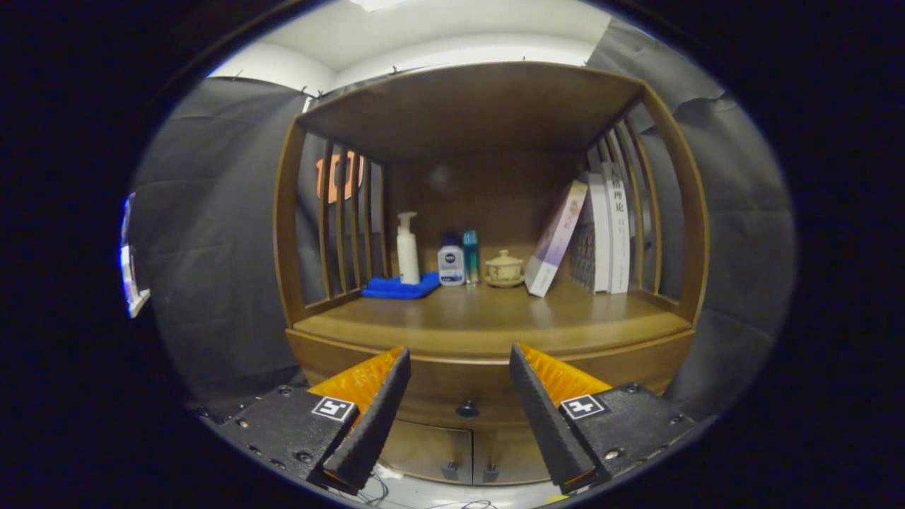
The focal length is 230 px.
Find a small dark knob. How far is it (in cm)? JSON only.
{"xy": [466, 408], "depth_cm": 19.1}
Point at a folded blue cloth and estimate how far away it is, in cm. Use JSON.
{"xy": [400, 287], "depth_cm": 43.5}
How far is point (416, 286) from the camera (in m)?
0.43
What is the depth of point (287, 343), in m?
0.79
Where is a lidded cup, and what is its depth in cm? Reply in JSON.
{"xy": [504, 268], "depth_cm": 45.4}
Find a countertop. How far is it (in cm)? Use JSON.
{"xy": [487, 311], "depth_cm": 32.7}
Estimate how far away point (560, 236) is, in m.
0.36
